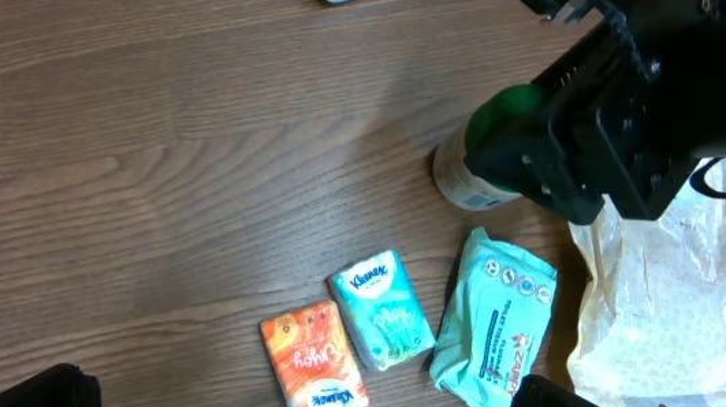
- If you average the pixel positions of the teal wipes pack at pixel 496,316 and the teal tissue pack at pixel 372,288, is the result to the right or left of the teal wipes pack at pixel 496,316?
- left
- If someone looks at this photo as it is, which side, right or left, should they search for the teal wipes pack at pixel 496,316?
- right
